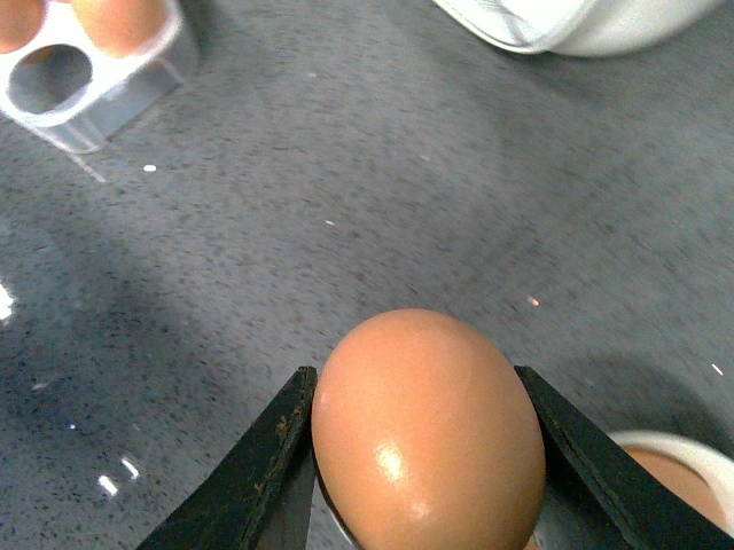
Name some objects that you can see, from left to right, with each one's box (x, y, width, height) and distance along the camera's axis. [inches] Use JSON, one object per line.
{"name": "white egg holder", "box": [0, 0, 196, 154], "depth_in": 9.0}
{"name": "white bowl", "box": [609, 431, 125, 106], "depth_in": 6.4}

